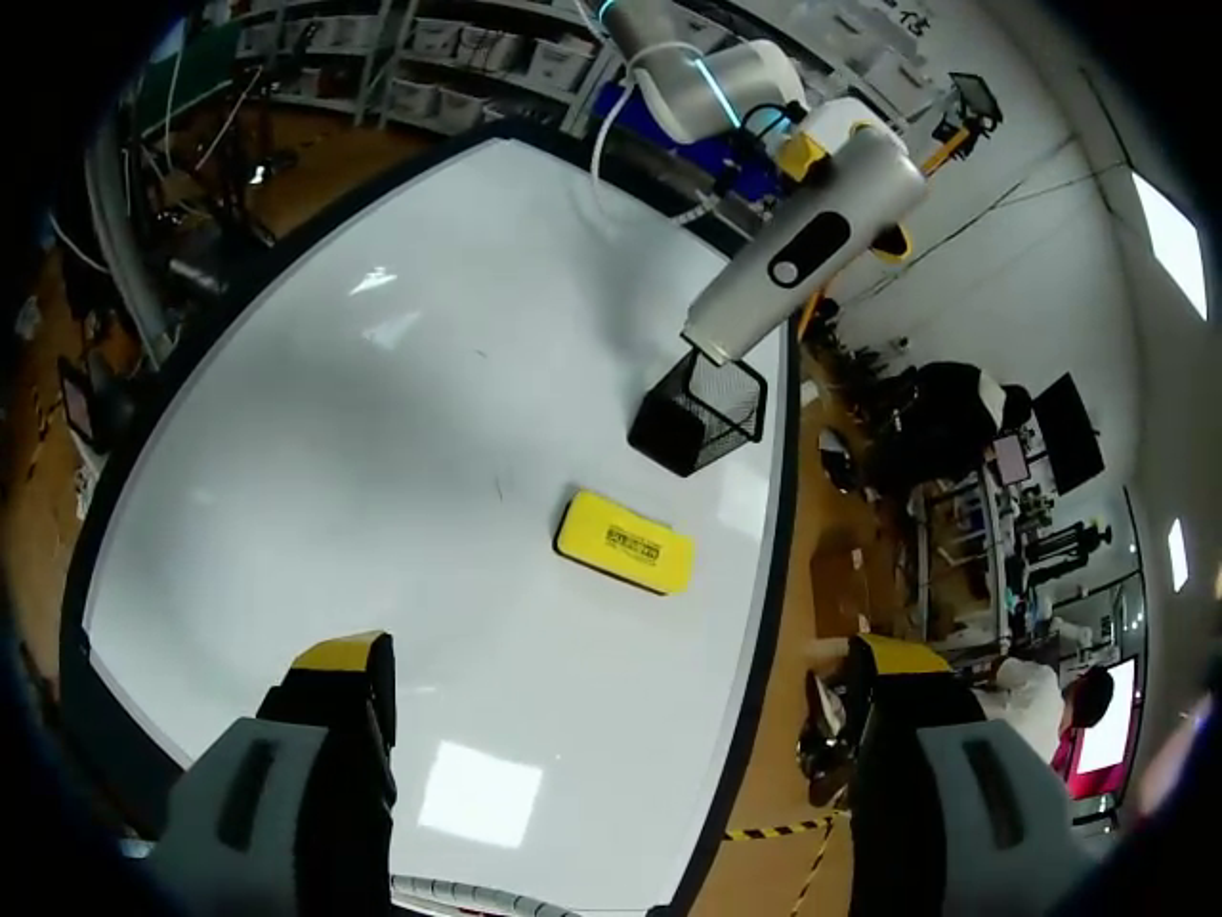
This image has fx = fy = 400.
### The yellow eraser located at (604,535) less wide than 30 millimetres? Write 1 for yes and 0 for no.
0

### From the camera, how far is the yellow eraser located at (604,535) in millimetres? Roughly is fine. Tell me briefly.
That's 297 millimetres.

